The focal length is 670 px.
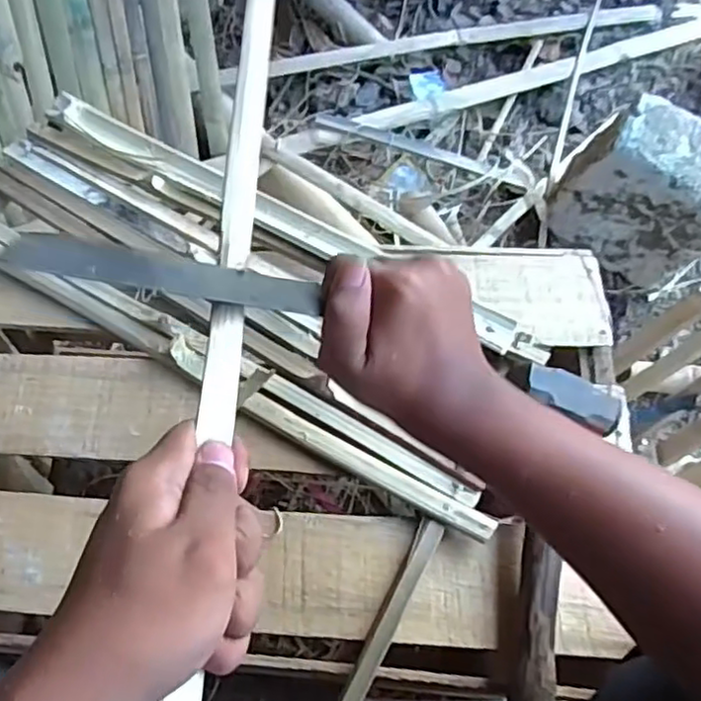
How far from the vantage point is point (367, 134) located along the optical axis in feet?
3.29

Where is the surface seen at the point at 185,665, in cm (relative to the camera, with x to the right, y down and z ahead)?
(-6.1, 11.5, 22.8)

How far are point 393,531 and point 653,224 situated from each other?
59.3 centimetres

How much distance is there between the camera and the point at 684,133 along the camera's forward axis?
34.61 inches

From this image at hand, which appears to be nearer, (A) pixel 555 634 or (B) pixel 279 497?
(A) pixel 555 634

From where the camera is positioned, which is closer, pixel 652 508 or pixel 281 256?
pixel 652 508

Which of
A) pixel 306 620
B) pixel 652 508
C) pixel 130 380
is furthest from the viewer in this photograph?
pixel 130 380

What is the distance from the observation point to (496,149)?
1.09 m

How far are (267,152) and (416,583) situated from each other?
0.65 metres

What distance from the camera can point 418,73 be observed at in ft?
3.66

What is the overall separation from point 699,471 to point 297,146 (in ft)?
2.14

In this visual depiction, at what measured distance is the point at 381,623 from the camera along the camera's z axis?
474 millimetres

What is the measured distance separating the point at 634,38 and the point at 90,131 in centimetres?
92.2

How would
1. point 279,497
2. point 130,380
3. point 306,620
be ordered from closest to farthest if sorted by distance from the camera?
point 306,620
point 130,380
point 279,497

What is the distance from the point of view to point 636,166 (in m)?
0.87

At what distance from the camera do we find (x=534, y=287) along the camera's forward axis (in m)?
0.63

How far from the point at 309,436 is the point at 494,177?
0.64 metres

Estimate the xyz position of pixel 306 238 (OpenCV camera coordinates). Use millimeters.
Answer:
(-47, -95, 606)

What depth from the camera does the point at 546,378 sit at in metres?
0.54

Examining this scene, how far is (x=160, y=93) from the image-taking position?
0.88 meters

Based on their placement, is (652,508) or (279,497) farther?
(279,497)

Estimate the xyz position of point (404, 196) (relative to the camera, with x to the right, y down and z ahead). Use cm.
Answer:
(6.2, -21.6, 102.7)

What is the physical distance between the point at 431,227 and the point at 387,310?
2.140 ft
